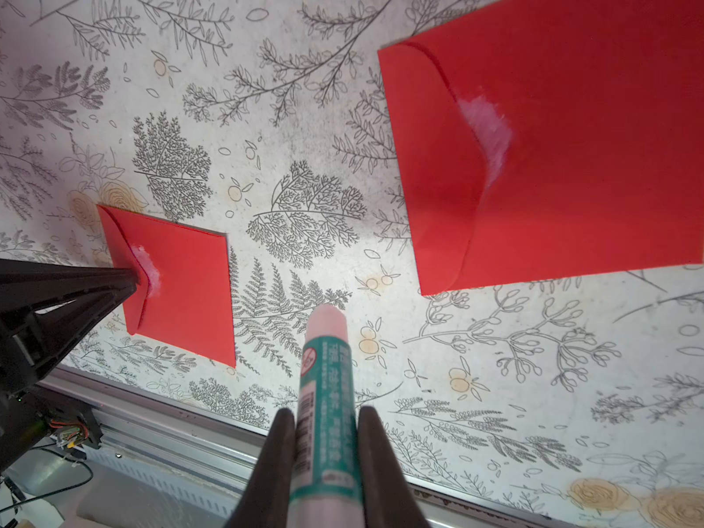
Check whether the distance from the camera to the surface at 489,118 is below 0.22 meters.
Yep.
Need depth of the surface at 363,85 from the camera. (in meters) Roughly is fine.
~0.13 meters.
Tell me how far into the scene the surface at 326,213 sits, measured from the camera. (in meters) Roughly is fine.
~0.16 meters.
